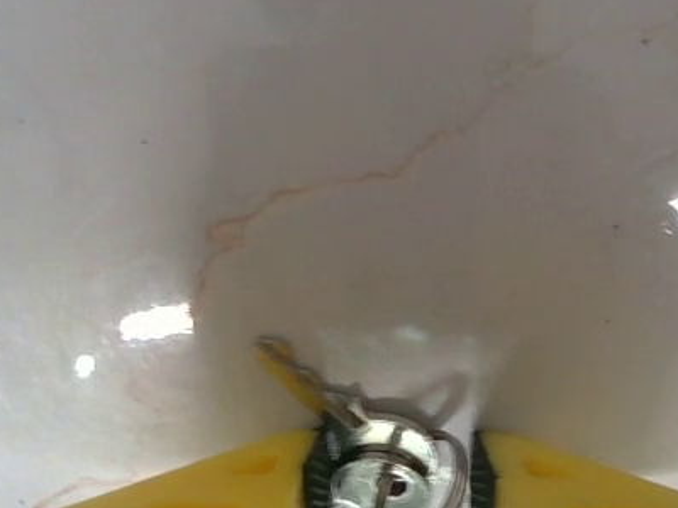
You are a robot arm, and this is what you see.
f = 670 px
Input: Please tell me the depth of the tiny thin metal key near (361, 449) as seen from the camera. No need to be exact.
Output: approx. 9 centimetres
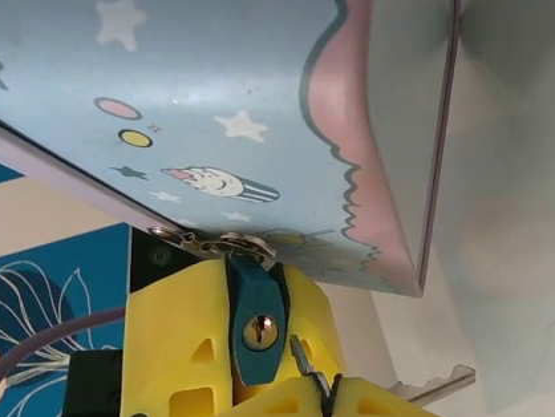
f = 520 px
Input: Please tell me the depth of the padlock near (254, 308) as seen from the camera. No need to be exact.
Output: approx. 12 centimetres
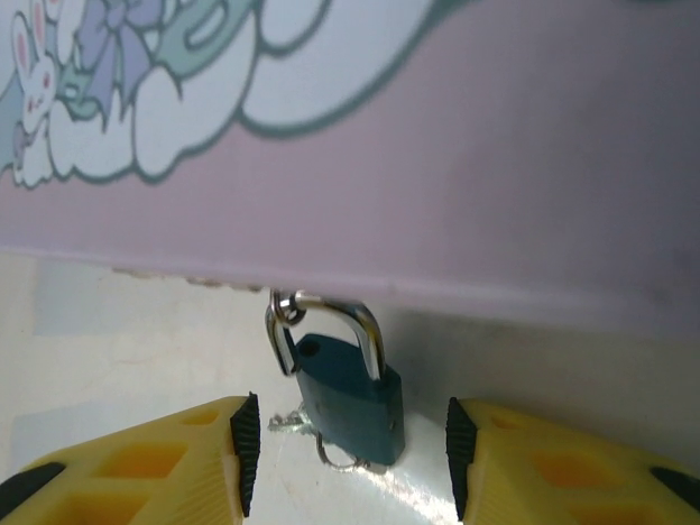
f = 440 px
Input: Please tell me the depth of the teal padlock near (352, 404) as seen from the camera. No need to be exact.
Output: approx. 9 centimetres
